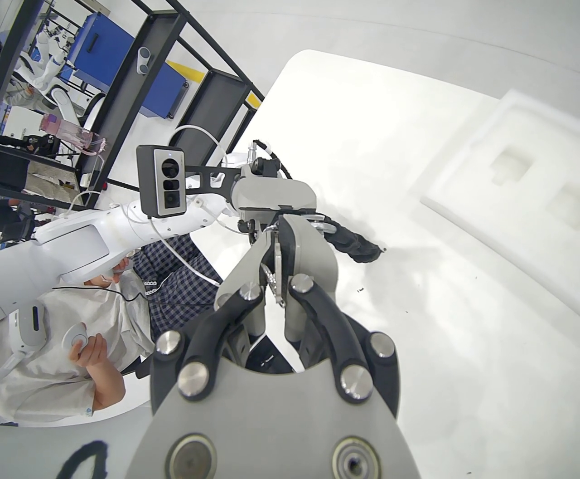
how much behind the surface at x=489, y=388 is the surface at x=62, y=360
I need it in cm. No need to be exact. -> around 23 centimeters
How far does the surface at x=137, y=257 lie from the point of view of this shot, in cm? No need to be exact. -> around 79 centimeters
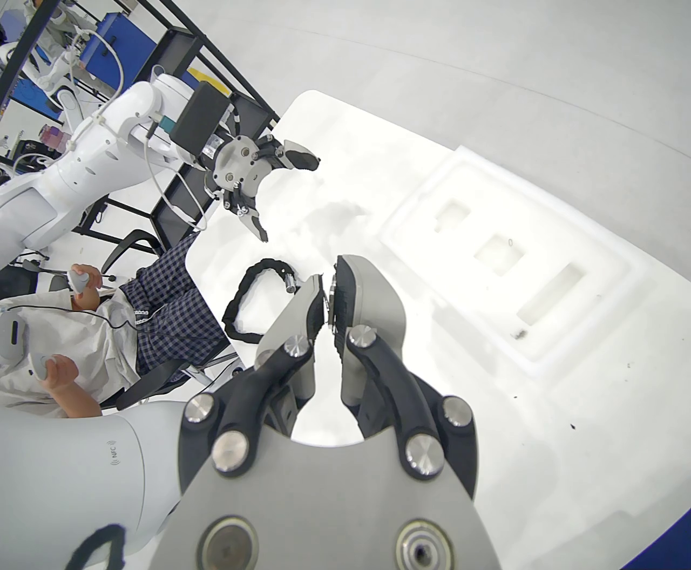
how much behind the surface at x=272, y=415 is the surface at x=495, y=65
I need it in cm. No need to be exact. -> around 99 centimeters
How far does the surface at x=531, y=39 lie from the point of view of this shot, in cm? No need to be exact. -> around 101 centimeters
